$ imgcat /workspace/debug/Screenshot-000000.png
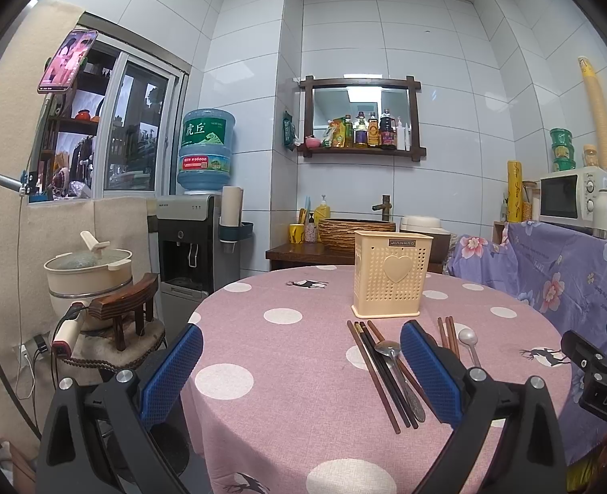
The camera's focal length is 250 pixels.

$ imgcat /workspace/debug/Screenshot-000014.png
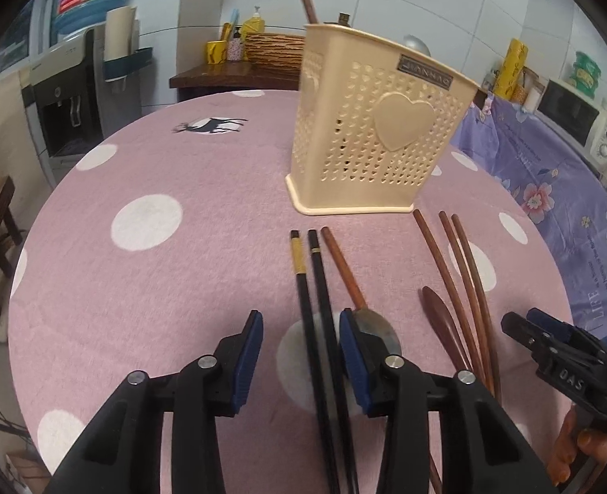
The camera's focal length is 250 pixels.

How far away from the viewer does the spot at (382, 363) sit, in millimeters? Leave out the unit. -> 72
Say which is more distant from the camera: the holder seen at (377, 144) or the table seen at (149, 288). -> holder
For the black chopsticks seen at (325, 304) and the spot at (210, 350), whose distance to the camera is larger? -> black chopsticks seen at (325, 304)
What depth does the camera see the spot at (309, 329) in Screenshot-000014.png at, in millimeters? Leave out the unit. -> 150
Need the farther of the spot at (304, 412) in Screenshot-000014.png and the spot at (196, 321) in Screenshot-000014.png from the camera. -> spot at (196, 321) in Screenshot-000014.png
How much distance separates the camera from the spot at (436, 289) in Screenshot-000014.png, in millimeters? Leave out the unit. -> 188
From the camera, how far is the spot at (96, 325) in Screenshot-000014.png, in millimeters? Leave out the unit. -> 119
